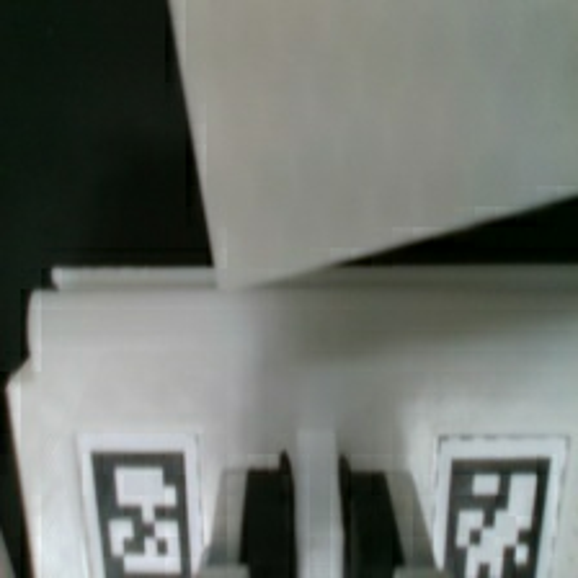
[request] Can you tell how far pixel column 476, row 372 is from the camera in centimeters?
[reply] Looks like 7.7 cm.
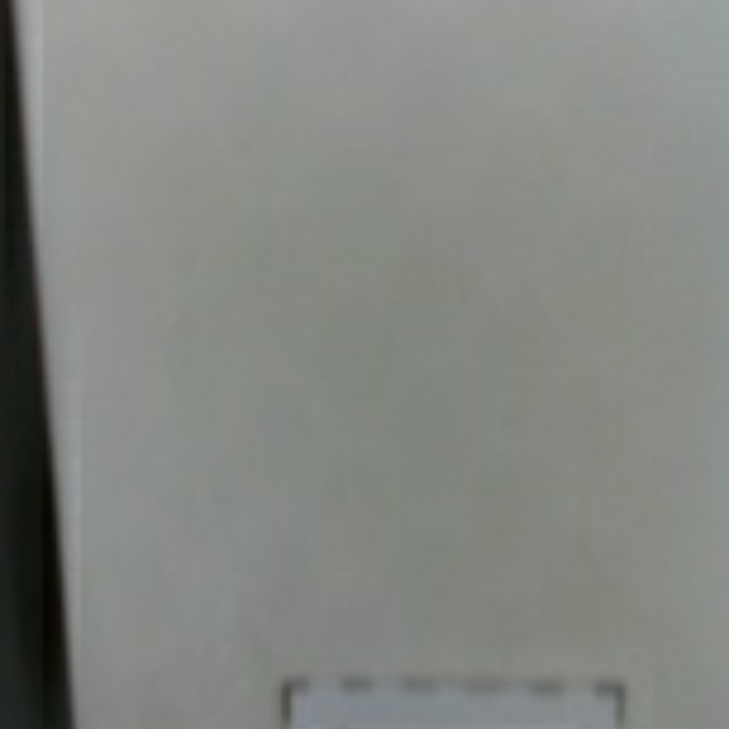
[request] Can you tell how far pixel column 21, row 474 is from the camera in centimeters?
[reply] Looks like 8.6 cm.
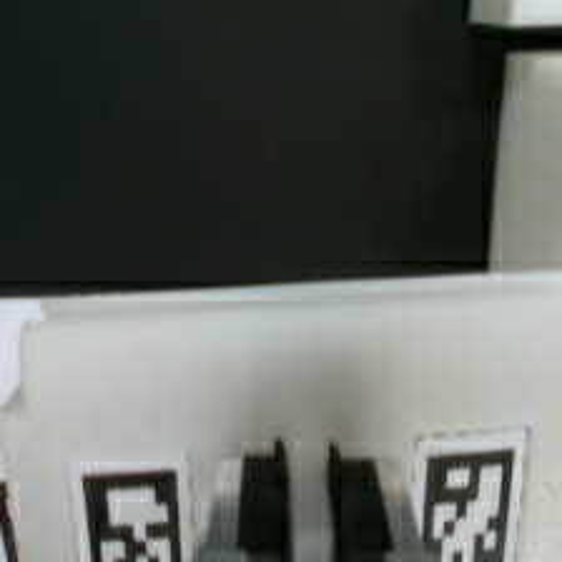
[request] Can you tell how far pixel column 89, row 99 is from the camera in centimeters?
[reply] Looks like 14.7 cm.
